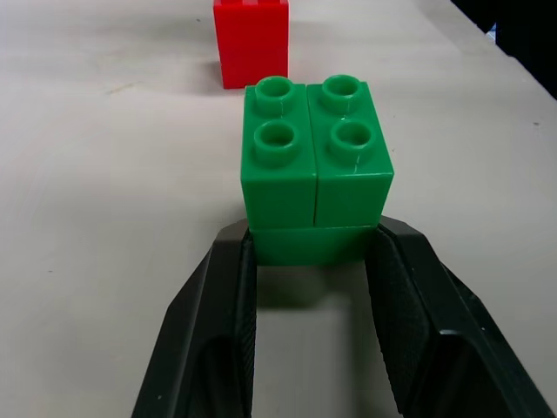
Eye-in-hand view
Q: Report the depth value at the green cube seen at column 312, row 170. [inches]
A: 2.9 inches.
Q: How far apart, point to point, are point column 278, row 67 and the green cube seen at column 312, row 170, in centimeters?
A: 9.3 centimeters.
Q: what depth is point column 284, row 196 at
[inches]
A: 3.1 inches.
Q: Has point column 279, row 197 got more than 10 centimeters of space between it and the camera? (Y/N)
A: N.
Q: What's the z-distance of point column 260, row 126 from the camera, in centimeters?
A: 7.9 centimeters.
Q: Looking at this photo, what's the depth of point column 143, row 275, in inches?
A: 3.7 inches.
